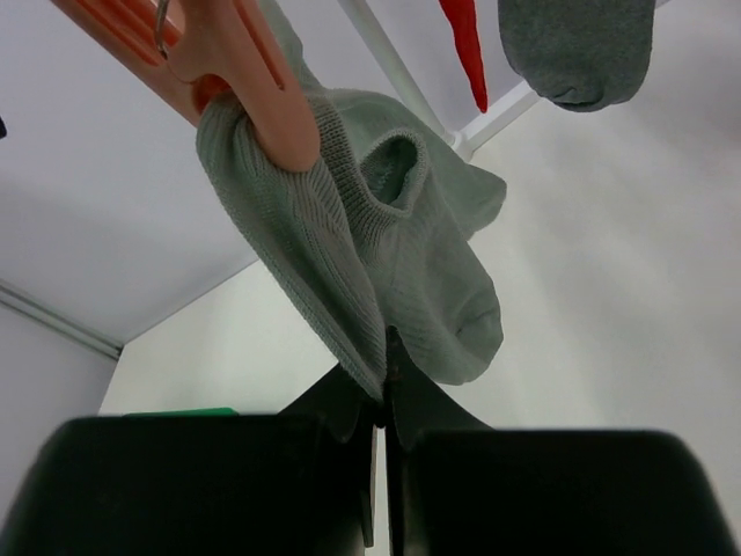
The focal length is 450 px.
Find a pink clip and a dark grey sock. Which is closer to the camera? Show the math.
Pink clip: at (217, 45), depth ~ 7.1 cm
Dark grey sock: at (580, 51), depth ~ 26.1 cm
Depths: 7.1 < 26.1
Answer: pink clip
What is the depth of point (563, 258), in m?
0.407
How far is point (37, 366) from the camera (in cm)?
81.0
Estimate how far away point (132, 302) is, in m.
0.863
